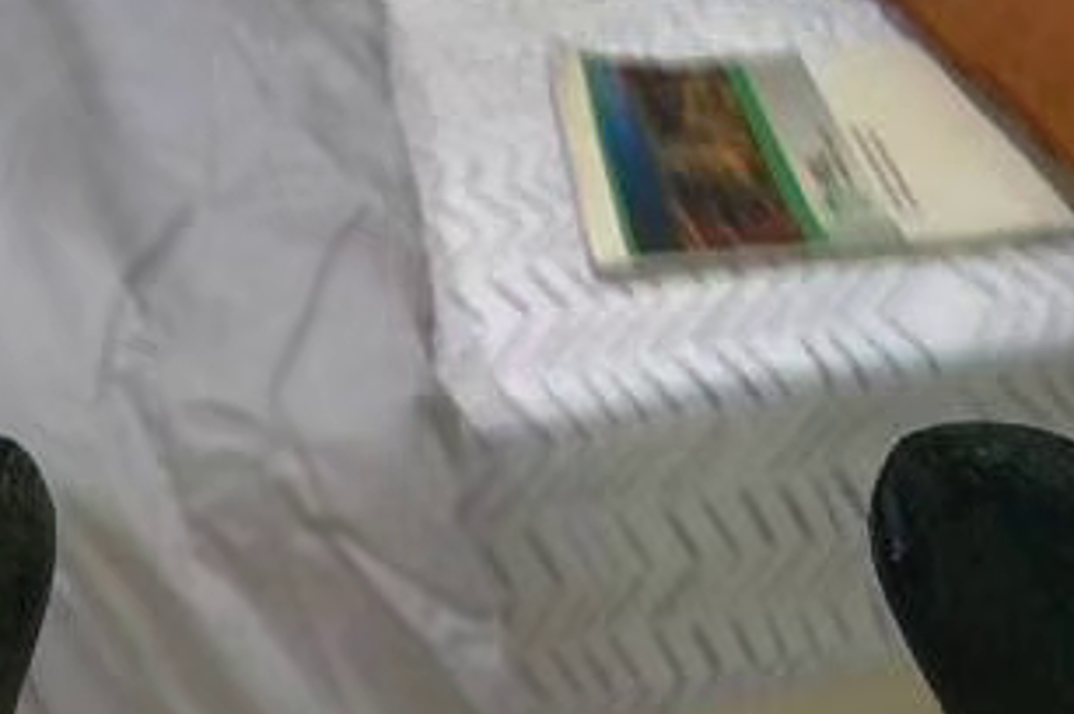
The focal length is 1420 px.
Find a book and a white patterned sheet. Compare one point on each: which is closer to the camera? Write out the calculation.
Book: at (851, 148), depth ≈ 70.5 cm
White patterned sheet: at (687, 432), depth ≈ 60.8 cm
Depths: 60.8 < 70.5
Answer: white patterned sheet
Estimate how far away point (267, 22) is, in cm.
83.1
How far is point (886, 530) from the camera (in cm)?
10.5
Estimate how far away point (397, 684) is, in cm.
55.1
